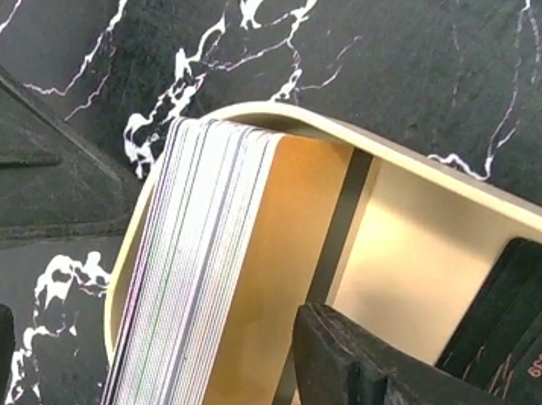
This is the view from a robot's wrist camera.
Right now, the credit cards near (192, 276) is 16 millimeters from the gripper tips.
